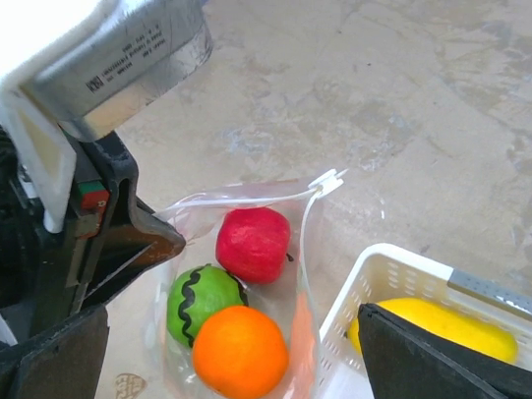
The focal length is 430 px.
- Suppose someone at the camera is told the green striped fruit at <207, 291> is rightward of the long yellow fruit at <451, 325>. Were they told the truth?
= no
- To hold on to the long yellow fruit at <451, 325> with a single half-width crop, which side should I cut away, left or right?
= left
